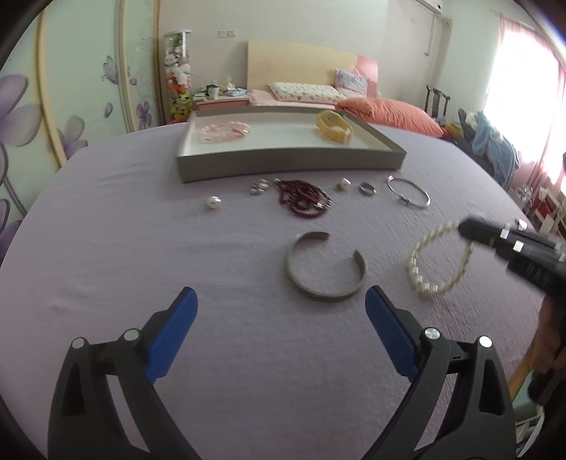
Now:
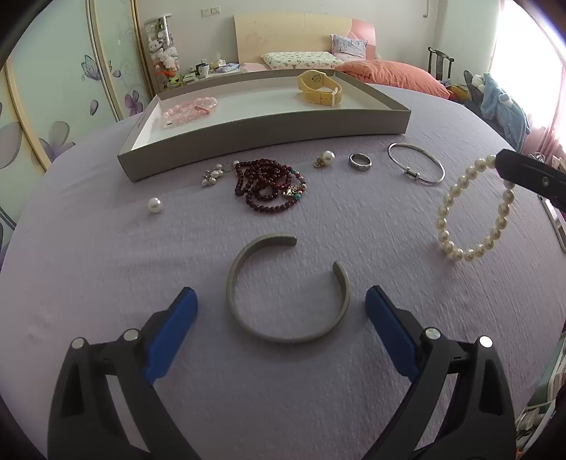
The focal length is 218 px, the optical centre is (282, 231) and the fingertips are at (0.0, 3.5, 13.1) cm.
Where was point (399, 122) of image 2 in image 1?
[396, 160]
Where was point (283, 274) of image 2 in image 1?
[321, 257]
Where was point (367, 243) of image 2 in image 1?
[375, 244]
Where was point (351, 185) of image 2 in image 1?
[362, 205]
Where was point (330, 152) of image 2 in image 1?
[346, 179]
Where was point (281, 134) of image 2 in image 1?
[310, 163]
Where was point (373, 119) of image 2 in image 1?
[376, 157]
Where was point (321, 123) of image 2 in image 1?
[337, 157]
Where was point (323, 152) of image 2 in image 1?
[341, 179]
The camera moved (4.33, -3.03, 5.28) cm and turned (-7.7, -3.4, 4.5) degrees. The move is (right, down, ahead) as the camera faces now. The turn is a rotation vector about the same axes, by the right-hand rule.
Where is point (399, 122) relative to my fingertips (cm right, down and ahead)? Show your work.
In image 1: (396, 160)
Lens distortion: too large to triangulate
Depth by eye ≈ 21.0 cm
Right of the camera ≈ 14.1 cm
Down from the camera ≈ -13.1 cm
From the fingertips = (right, down, depth) - fingertips = (14.1, -13.1, 21.0) - (0.0, 3.5, 13.1) = (14.1, -16.6, 7.9) cm
Between the fingers? no
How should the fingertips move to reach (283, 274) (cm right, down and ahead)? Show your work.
In image 1: (321, 257)
Lens distortion: small
Without the rotation = (321, 257) rotated by (7.7, 3.4, -4.5) degrees = (335, 224)
Disparity in x = 335 - 283 = 52 px
Pixels from centre = 335 - 282 = 53 px
Depth = (focal length × move right - pixels from centre × move ahead) / disparity = (218 × 4.33 - 53 × 5.28) / 52 = (943.94 - 279.84) / 52 = 664.1 / 52 = 12.8 cm
Right of the camera = (x - centre x) × depth / focal length = (283 - 282) × 12.8 / 218 = 0.1 cm
Down from the camera = (y - centre y) × depth / focal length = (274 - 231) × 12.8 / 218 = 2.5 cm
From the fingertips = (right, down, depth) - fingertips = (0.1, 2.5, 12.8) - (0.0, 3.5, 13.1) = (0.1, -1.0, -0.3) cm
Between the fingers? yes
